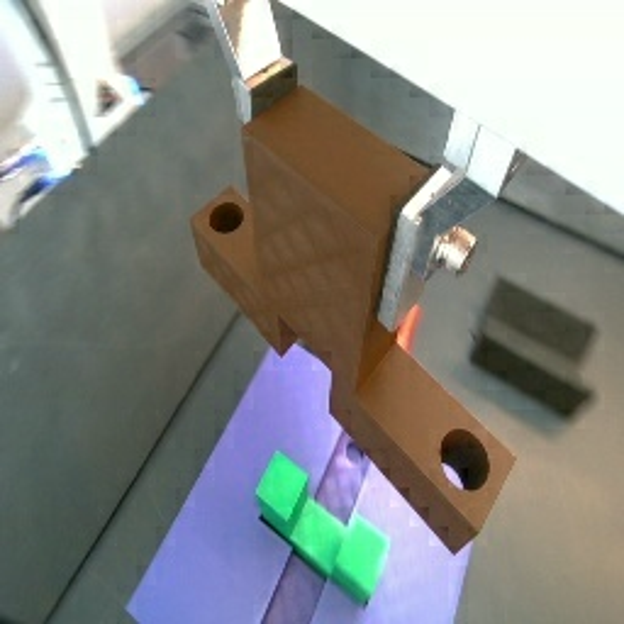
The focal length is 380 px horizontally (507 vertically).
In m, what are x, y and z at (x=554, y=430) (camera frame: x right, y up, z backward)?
(0.277, -0.096, -0.420)

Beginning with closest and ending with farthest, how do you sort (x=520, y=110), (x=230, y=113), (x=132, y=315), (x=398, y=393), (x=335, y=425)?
(x=520, y=110) → (x=398, y=393) → (x=335, y=425) → (x=132, y=315) → (x=230, y=113)

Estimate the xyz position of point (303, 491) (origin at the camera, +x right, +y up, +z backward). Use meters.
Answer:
(-0.001, -0.103, -0.296)

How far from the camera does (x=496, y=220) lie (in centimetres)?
56.3

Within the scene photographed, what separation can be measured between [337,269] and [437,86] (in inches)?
2.60

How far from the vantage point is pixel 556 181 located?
54.4 cm

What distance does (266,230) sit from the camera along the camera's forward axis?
0.527 feet

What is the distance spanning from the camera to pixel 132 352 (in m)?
0.40

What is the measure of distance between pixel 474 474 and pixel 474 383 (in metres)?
0.30

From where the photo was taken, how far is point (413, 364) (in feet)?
0.60

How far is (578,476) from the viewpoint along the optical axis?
1.305 feet

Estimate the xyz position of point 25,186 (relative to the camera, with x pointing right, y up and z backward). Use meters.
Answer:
(-0.395, 0.136, -0.534)

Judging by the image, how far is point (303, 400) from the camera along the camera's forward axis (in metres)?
0.38

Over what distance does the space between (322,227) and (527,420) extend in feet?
1.31

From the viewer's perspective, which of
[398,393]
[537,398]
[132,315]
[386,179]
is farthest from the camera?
[537,398]

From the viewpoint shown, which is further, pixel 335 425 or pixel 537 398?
pixel 537 398

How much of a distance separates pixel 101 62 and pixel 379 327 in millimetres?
519

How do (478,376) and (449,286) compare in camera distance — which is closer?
(478,376)

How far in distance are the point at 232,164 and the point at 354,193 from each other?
0.40m

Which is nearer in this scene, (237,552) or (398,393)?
(398,393)

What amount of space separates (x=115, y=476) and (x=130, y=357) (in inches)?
3.59

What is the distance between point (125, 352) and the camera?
1.293ft

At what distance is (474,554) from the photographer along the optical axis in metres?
0.37
